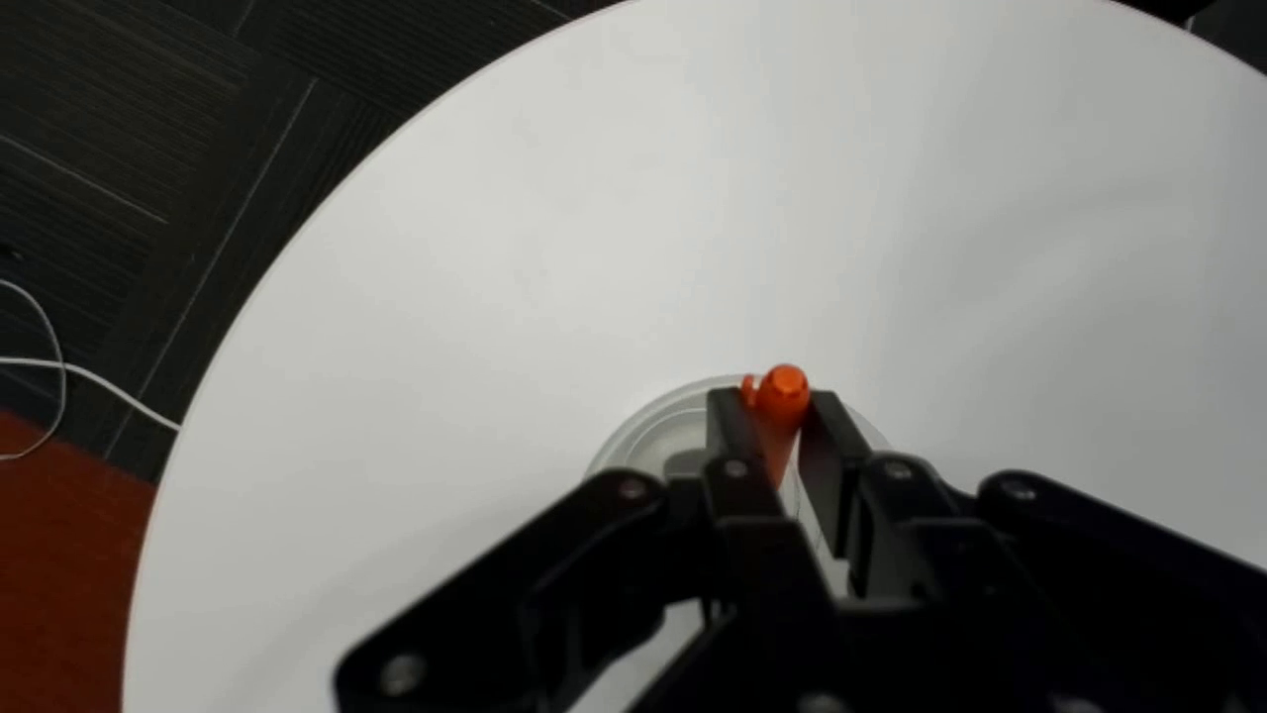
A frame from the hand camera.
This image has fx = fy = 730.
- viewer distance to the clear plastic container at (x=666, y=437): 291 millimetres
